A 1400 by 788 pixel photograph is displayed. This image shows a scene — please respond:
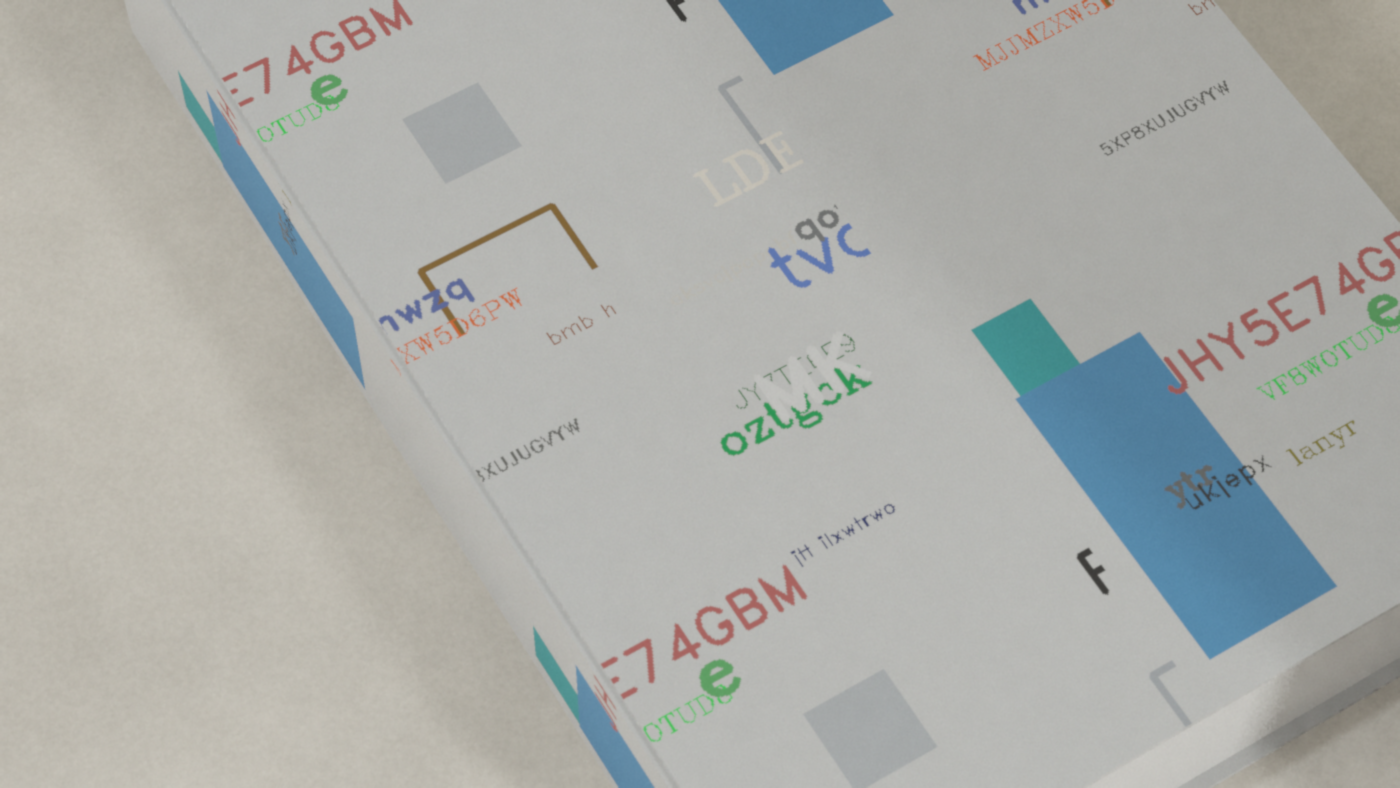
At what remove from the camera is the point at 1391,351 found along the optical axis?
0.42 metres

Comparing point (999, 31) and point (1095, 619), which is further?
point (999, 31)

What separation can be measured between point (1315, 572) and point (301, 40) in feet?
0.49

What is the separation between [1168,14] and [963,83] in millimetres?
30

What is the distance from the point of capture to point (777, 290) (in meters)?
0.42

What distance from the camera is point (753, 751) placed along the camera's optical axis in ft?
1.28

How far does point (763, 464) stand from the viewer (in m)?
0.41

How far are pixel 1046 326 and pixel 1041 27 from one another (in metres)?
0.05

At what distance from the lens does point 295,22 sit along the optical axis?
0.44 m

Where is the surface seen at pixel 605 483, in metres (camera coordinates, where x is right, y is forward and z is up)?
(-0.012, 0.408, -0.011)

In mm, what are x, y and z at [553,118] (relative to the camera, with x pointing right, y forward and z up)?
(-19, 434, 36)

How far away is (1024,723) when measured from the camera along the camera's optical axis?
0.39 meters

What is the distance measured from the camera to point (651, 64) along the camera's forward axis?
1.439 ft

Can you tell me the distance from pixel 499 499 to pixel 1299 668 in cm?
10.0

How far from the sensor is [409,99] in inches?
17.16

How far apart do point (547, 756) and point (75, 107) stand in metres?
0.12

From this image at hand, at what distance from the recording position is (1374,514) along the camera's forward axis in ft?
1.33

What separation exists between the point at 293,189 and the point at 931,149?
0.08m

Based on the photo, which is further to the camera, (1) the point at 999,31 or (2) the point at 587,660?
(1) the point at 999,31

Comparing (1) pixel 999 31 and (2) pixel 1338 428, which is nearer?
(2) pixel 1338 428

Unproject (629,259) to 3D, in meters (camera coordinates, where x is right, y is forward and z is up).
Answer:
(-0.009, 0.424, 0.017)
